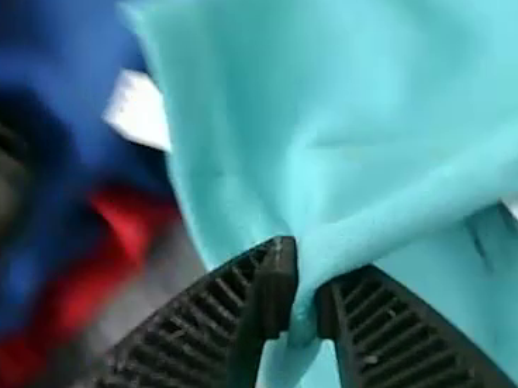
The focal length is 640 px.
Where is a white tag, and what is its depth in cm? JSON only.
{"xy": [134, 111], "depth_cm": 15.4}
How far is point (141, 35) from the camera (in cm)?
15.2
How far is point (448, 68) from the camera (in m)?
0.168
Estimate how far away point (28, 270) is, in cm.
15.6
